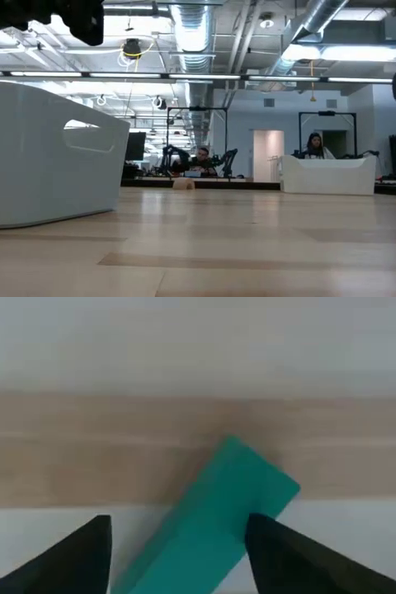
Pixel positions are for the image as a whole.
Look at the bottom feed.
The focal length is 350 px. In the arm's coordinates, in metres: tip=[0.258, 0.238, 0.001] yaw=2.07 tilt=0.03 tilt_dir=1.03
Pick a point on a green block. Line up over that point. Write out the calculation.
Green block: at (204, 545)
Spot straight below the gripper: (183, 530)
Error right in the picture ≈ 0.007 m
Error up in the picture ≈ -0.005 m
Picture right, in the arm's axes = (cos(yaw), sin(yaw)) = (cos(2.07), sin(2.07)) = (-0.479, 0.878)
Picture up, in the arm's axes = (-sin(yaw), cos(yaw)) = (-0.878, -0.479)
Move = error right * picture right + error up * picture up = 0.007 * (-0.479, 0.878) + (-0.005) * (-0.878, -0.479) = (0.001, 0.009) m
Goal = tip + move = (0.258, 0.238) + (0.001, 0.009) = (0.259, 0.247) m
Distance to move = sqrt(0.001^2 + 0.009^2) = 0.009 m
Lined up to begin with (within 0.02 m)? 0.009 < 0.02, so yes
